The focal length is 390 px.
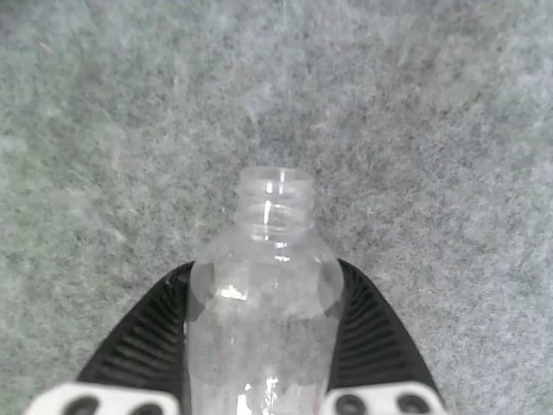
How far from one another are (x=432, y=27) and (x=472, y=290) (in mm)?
103

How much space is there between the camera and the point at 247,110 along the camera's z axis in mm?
128

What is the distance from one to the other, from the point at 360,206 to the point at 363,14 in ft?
0.210

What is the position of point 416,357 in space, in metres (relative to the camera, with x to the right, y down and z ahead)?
(0.029, 0.033, 0.087)

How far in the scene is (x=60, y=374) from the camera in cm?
14.2

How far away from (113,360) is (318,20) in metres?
0.111

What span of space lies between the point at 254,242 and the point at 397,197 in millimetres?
57

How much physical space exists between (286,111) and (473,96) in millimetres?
67

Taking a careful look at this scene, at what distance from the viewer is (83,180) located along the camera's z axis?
4.95 inches

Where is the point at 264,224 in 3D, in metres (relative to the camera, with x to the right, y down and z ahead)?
(-0.006, 0.005, 0.126)

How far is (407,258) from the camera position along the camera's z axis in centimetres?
15.2

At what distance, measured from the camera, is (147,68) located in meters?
0.120

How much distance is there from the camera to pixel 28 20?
11.3 cm

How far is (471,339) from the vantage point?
0.547 ft

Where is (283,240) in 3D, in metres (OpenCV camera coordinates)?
(0.000, 0.011, 0.127)

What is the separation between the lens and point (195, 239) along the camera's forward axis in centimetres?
13.7

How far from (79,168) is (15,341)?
0.221ft

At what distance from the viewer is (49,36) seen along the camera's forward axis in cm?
11.4
